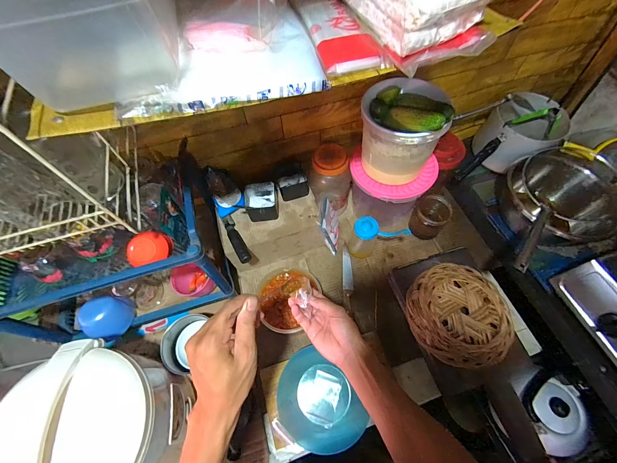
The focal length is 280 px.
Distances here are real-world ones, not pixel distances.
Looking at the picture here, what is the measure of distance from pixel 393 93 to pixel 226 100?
0.42m

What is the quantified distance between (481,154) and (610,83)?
476 mm

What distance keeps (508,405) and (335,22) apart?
0.76 metres

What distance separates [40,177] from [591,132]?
1316mm

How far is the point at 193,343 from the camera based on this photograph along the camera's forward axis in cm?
28.7

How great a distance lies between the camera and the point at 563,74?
0.83 m

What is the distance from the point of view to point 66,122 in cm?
26.7

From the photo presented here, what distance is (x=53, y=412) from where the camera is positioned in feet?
1.33

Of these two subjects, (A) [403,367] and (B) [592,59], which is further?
(B) [592,59]

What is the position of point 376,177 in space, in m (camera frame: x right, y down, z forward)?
(0.166, -0.131, 0.683)

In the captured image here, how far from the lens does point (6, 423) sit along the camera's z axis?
417 mm

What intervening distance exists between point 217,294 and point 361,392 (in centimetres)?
40.1

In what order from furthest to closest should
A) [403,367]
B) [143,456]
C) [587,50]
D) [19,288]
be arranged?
[587,50] > [403,367] > [19,288] > [143,456]

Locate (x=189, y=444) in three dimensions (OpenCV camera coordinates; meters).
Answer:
(-0.125, 0.224, 0.292)

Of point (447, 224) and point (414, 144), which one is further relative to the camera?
point (447, 224)

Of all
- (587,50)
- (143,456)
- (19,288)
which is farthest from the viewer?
(587,50)

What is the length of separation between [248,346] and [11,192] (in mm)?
358

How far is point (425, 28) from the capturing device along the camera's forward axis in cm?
29.0

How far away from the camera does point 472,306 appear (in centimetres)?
62.9

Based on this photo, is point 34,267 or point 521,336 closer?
point 34,267

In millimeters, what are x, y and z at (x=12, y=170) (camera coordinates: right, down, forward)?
(-362, -75, 340)

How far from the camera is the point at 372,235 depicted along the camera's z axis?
691mm

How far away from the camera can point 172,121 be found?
55.7 centimetres
